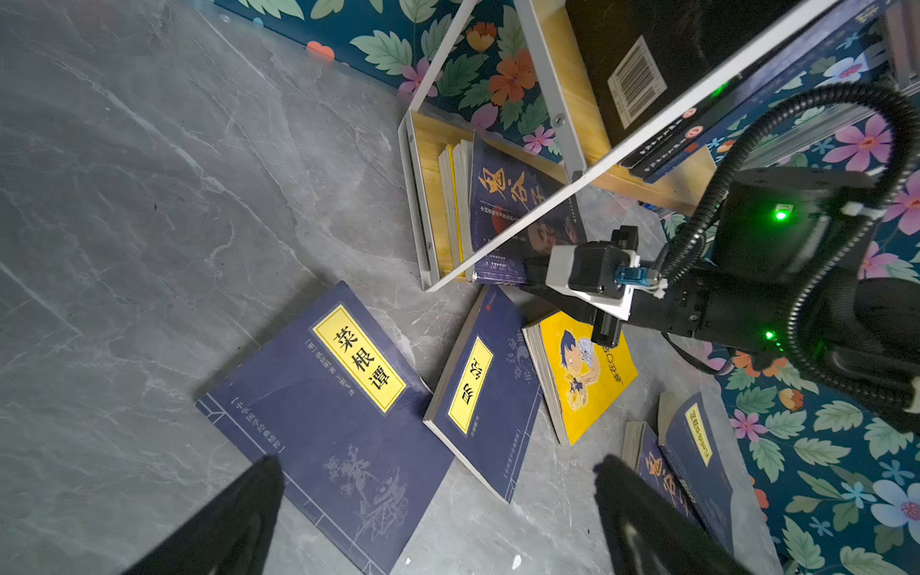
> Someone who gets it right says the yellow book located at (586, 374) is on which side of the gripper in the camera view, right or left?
Right
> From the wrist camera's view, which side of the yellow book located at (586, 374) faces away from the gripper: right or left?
Right
